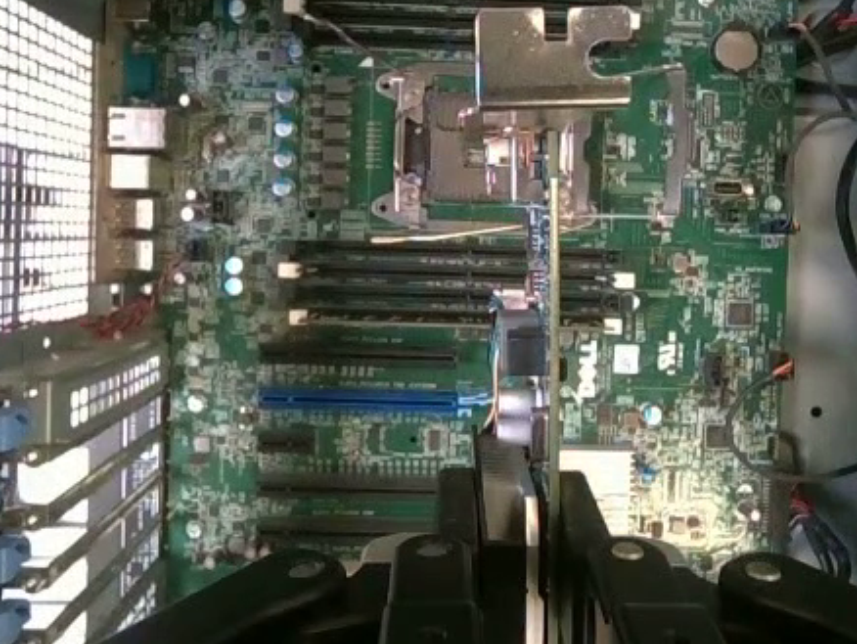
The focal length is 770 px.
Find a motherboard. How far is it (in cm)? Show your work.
Pixel: (345, 233)
Opposite edges: (157, 270), (785, 270)
Size in the image = 785 - 157 = 628 px
Actual size ≈ 28.6 cm
Depth = focal length * actual size / size in the image = 770 * 28.6 / 628 = 35.1 cm
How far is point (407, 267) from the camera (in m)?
0.349
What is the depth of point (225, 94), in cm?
34.8
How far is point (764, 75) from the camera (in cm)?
35.2
